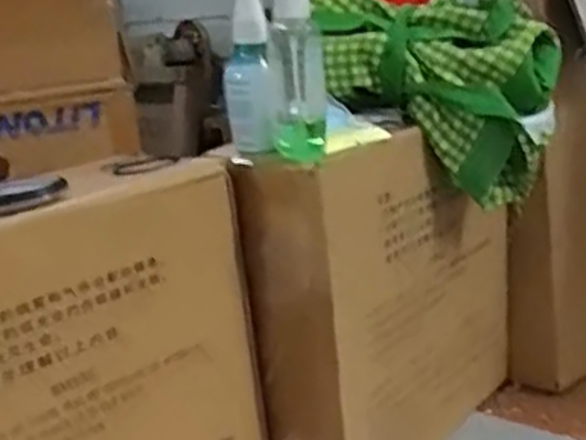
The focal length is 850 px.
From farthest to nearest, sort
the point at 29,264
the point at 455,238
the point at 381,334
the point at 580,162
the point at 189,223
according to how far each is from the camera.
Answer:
1. the point at 580,162
2. the point at 455,238
3. the point at 381,334
4. the point at 189,223
5. the point at 29,264

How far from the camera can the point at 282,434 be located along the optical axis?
0.64m

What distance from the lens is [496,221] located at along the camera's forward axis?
0.77 metres

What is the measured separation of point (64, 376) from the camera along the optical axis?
0.52 m

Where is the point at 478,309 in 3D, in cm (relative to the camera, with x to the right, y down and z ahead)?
(16.5, 8.0, 75.6)

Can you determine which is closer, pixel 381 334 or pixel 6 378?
pixel 6 378

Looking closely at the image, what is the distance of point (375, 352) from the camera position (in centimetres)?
62.6

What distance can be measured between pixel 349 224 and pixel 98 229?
0.550 feet

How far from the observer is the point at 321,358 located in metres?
0.59

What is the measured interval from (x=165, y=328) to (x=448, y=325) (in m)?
0.26

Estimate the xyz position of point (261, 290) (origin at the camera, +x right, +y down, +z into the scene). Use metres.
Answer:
(-0.023, 0.050, 0.605)

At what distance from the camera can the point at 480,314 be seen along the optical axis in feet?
2.49

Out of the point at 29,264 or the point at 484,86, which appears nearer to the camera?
the point at 29,264

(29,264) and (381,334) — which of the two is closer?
(29,264)

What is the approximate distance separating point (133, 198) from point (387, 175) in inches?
7.57

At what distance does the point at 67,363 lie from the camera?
0.51m

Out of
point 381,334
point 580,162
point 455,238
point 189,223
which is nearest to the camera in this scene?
point 189,223

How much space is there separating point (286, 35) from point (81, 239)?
0.625 feet

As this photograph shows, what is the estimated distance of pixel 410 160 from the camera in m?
0.65

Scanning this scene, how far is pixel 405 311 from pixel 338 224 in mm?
129

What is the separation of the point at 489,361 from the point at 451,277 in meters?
0.12

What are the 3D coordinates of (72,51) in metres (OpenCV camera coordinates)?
(-0.222, -0.170, 0.865)

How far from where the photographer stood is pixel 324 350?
589 millimetres
